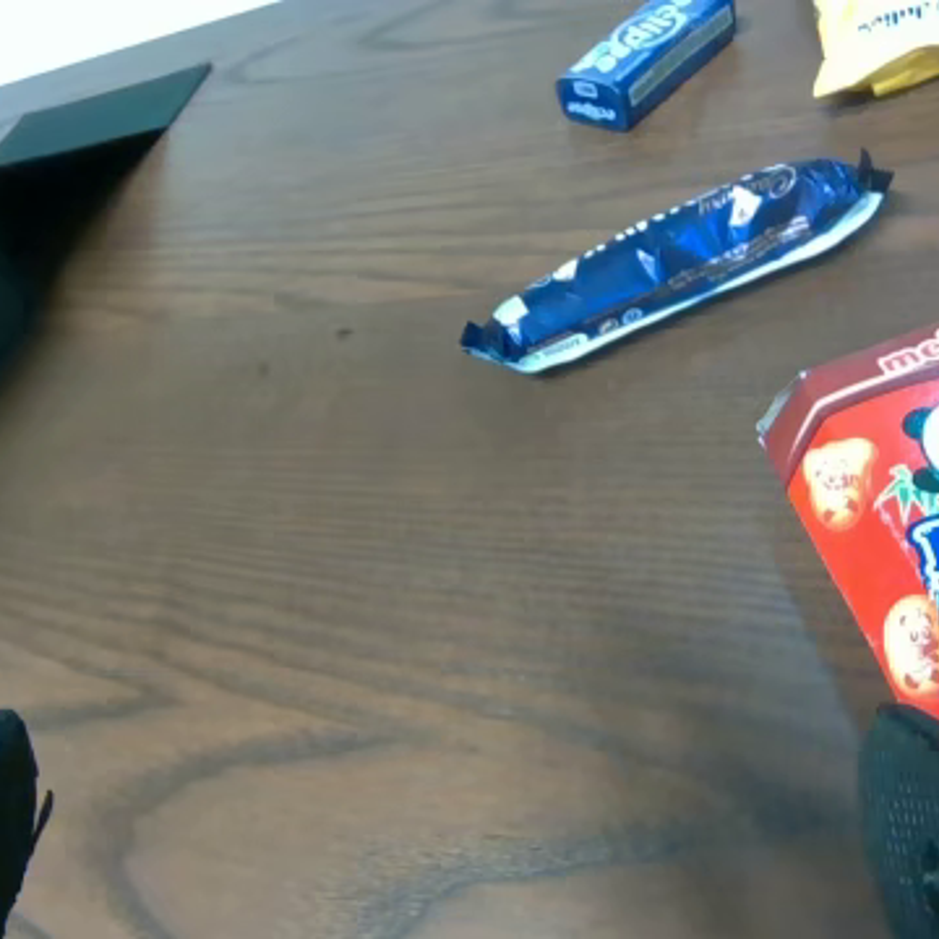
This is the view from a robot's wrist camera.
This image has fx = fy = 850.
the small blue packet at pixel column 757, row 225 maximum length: 14.8 cm
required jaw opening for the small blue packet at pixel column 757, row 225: 3.3 cm
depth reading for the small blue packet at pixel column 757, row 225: 27.5 cm
